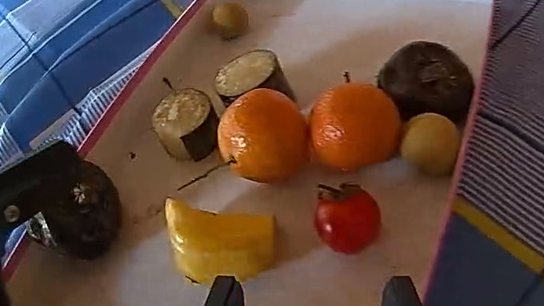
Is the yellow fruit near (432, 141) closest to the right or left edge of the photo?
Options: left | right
right
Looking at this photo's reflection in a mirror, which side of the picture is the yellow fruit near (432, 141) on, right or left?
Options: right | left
left
